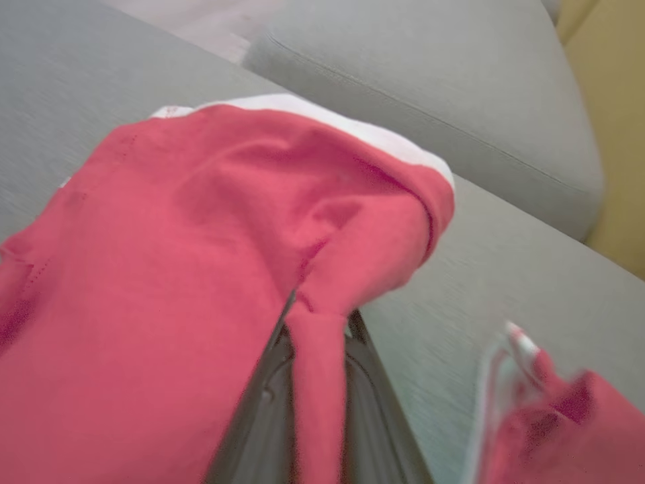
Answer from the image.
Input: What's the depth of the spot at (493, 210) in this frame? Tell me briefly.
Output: Relative to the camera, the spot at (493, 210) sits at a depth of 0.307 metres.
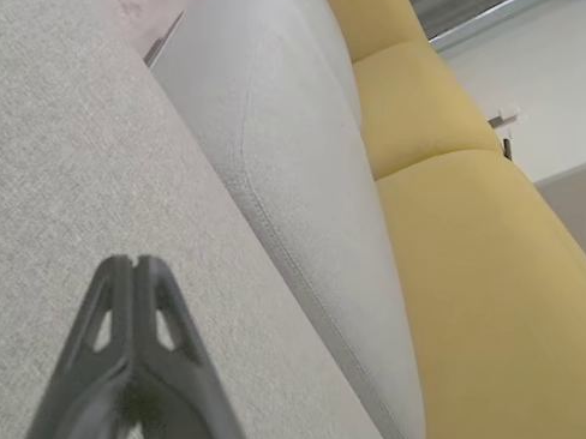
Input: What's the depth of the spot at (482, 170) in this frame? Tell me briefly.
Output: Relative to the camera, the spot at (482, 170) sits at a depth of 1.612 metres.
